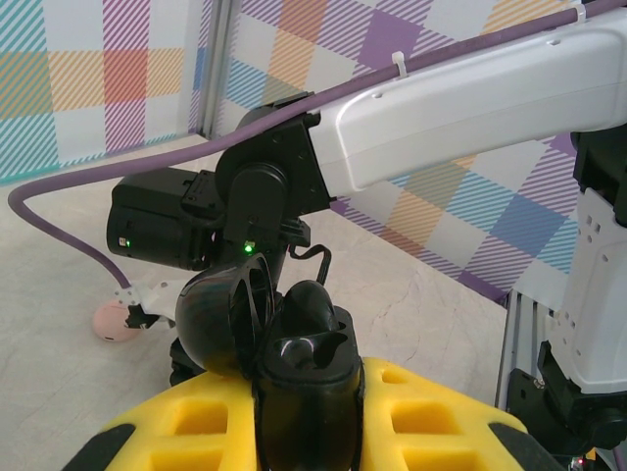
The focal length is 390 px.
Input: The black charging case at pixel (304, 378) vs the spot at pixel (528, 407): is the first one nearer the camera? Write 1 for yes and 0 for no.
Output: 1
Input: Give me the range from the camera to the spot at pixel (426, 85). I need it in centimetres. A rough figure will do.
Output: Roughly 21 cm from the viewpoint.
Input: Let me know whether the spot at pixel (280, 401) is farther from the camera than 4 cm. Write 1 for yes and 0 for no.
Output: 1
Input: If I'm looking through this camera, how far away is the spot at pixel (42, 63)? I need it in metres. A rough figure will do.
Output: That's 0.53 m.
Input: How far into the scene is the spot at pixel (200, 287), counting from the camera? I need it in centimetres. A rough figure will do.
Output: Roughly 7 cm.
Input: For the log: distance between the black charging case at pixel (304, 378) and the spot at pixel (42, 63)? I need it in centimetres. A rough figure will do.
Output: approx 65 cm
